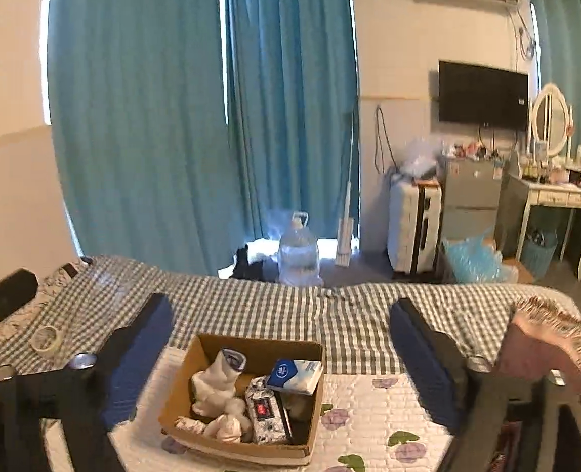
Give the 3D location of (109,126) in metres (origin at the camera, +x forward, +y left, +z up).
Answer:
(1.033, 0.720, 0.423)

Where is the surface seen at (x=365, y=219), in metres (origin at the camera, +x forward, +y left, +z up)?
(2.275, -0.554, 0.116)

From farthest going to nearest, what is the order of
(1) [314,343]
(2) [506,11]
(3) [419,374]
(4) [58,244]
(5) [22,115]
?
(2) [506,11]
(4) [58,244]
(5) [22,115]
(1) [314,343]
(3) [419,374]

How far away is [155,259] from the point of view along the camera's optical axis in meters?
1.409

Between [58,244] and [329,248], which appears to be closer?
[58,244]

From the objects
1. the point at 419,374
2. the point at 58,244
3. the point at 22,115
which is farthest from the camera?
the point at 58,244

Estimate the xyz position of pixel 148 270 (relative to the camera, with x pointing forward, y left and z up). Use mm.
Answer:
(886, 435, -111)

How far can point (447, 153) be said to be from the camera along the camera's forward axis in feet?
5.621

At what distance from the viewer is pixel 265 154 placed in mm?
2286

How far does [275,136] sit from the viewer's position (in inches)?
87.45

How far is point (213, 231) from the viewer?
1.942 m

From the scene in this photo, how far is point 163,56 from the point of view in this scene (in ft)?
4.233

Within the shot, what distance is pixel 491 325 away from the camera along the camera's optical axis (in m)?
0.585

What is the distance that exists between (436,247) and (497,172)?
0.616 m

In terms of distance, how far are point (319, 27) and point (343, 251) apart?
1.627 m

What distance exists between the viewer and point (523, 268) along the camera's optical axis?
162.3 cm

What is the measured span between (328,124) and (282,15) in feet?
2.941

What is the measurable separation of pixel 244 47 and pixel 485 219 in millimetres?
2044

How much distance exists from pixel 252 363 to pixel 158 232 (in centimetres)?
108.7

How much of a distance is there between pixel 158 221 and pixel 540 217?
2499 mm

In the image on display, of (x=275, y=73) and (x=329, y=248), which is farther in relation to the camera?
(x=329, y=248)

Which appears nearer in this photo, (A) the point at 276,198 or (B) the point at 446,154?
(B) the point at 446,154

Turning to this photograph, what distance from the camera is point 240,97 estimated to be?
2.108 m
